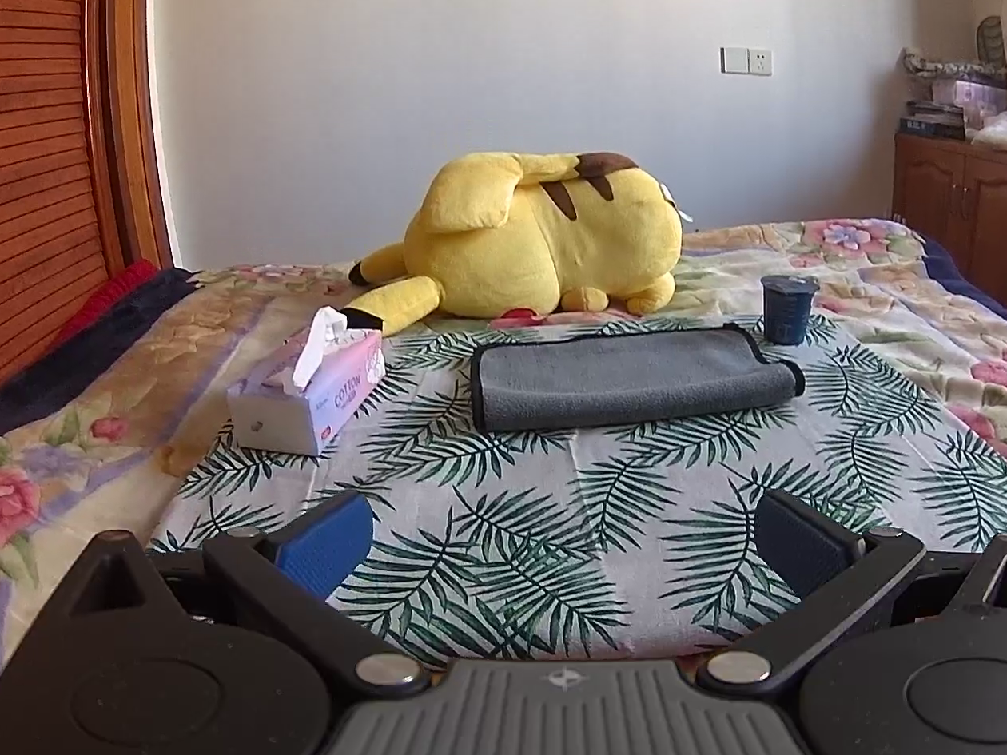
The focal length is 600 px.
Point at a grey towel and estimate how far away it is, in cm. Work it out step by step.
Pixel: (630, 378)
Edges: (472, 391), (793, 364)
Size in pixels = sqrt((793 - 472)**2 + (391 - 364)**2) = 322 px
True size ~ 28.9 cm
Depth = focal length * true size / size in pixels = 600 * 28.9 / 322 = 53.9 cm
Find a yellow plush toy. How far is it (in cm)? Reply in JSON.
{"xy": [506, 230], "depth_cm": 76.1}
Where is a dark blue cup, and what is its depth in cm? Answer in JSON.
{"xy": [786, 296], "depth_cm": 62.6}
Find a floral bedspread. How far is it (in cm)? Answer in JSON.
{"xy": [977, 356], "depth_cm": 64.4}
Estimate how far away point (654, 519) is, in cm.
38.1
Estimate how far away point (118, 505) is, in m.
0.39
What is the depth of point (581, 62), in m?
1.63
